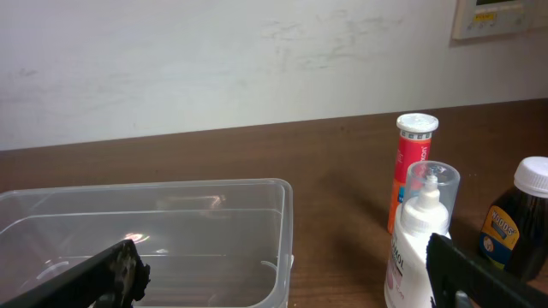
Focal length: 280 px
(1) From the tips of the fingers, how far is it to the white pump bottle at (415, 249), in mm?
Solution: Something like 131 mm.
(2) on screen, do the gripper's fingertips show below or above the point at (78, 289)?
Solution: In the photo, the gripper's fingertips are above the point at (78, 289).
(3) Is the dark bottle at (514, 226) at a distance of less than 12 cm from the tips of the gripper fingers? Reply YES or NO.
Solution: NO.
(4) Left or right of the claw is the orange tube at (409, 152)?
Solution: That's right.
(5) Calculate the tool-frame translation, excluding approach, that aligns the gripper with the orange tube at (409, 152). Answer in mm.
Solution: To line the gripper up with the orange tube at (409, 152) in its own frame, it should move 128 mm right and 36 mm down.
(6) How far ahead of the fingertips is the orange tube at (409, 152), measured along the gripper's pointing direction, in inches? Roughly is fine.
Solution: It's 6 in.
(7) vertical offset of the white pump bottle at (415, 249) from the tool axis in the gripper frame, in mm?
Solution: You'd move 62 mm down.
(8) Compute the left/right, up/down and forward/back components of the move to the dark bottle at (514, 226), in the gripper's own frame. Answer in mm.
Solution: Move the gripper 203 mm right, 81 mm down and 114 mm forward.
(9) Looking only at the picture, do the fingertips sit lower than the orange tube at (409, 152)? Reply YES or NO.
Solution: YES.
